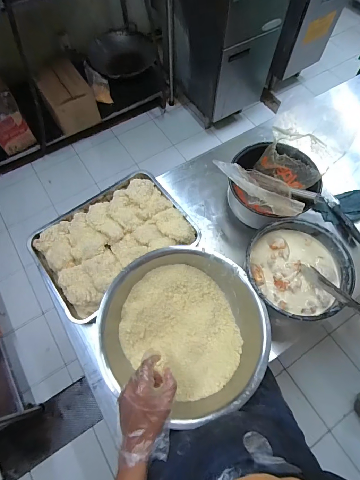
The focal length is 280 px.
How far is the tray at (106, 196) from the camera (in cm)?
72.3
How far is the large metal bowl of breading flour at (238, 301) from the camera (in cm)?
60.6
